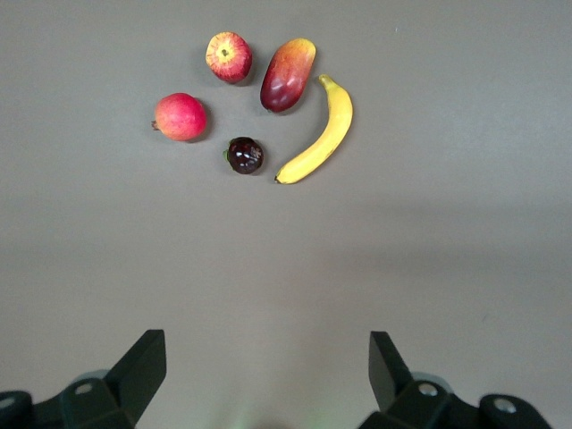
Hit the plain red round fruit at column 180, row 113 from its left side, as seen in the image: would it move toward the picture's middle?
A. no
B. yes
B

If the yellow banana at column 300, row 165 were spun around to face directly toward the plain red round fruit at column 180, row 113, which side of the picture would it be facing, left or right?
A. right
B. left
B

